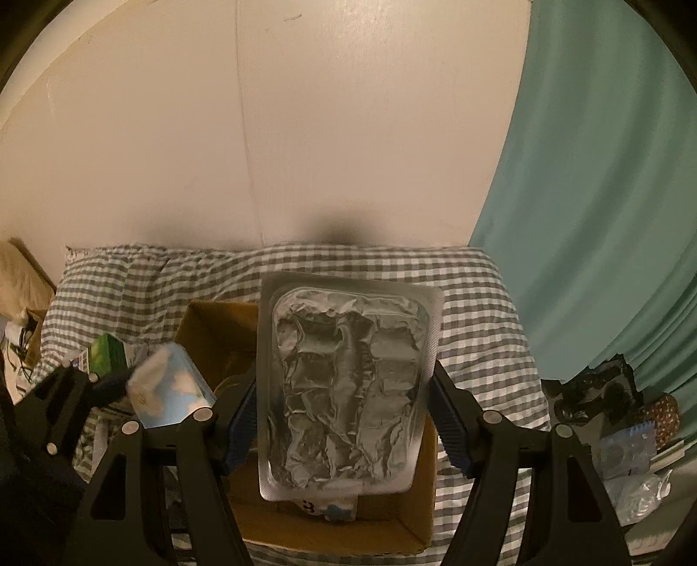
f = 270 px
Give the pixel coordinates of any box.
column 336, row 507

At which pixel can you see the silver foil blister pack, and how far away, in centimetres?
column 344, row 383, 9.2 centimeters

